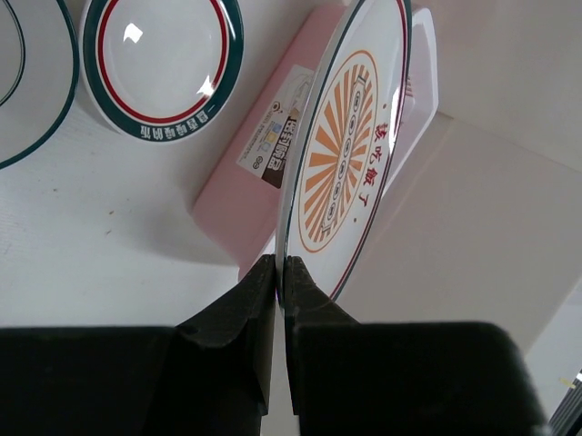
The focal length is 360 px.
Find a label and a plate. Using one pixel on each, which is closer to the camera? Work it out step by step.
Label: pixel (264, 158), depth ≈ 44.8 cm
Plate: pixel (162, 61), depth ≈ 34.3 cm
Depths: 34.3 < 44.8
Closer: plate
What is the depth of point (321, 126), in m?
0.130
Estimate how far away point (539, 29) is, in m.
0.489
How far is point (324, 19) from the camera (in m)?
0.457
